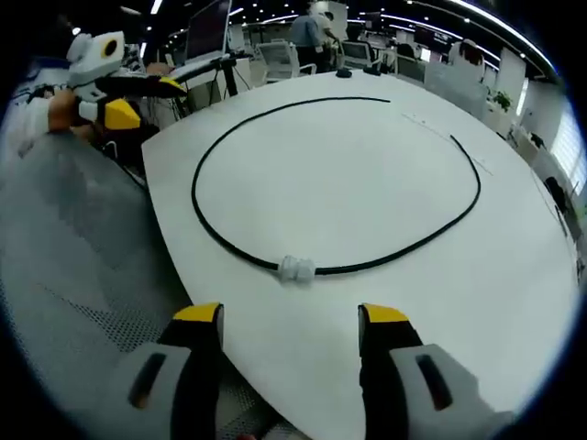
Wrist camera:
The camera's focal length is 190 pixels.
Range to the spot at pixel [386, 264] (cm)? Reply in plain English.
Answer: The camera sees the spot at pixel [386, 264] at a depth of 17.8 cm.
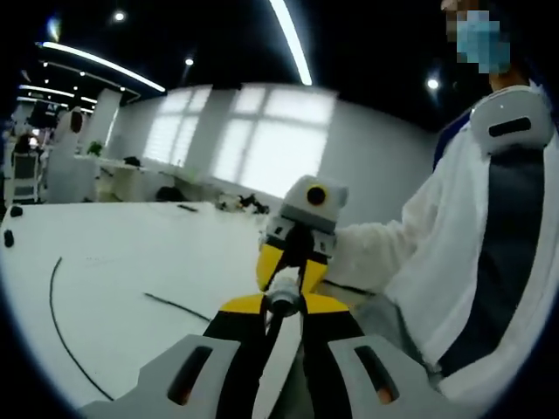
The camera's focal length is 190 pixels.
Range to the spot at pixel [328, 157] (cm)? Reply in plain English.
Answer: The camera sees the spot at pixel [328, 157] at a depth of 234.3 cm.
